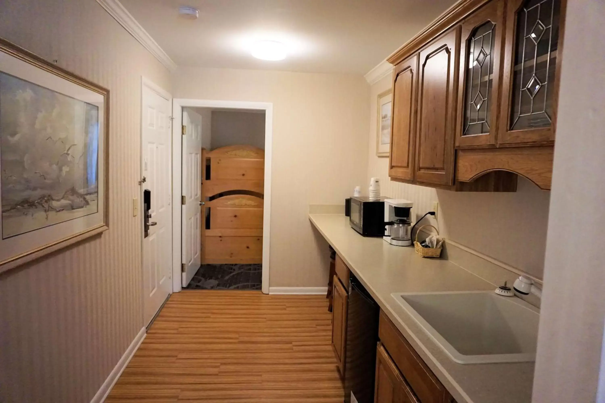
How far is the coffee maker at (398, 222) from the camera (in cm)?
262.5
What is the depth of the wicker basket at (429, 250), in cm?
228.5
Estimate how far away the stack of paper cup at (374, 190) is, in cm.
301.2
